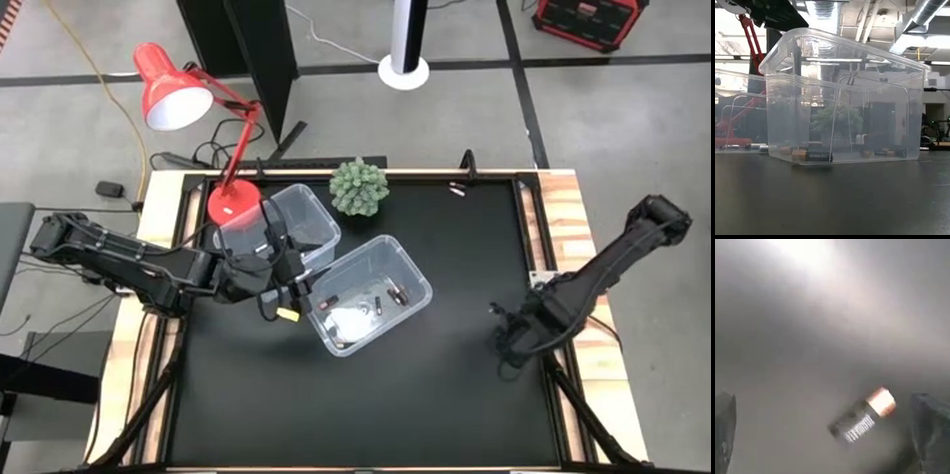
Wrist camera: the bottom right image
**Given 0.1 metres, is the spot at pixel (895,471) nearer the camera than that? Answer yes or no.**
No

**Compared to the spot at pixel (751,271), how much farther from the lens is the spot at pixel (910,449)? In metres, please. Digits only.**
0.040

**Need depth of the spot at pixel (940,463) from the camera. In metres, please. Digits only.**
0.093

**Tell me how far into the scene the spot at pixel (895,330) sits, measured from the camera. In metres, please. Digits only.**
0.205

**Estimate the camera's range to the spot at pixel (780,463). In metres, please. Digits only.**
0.201

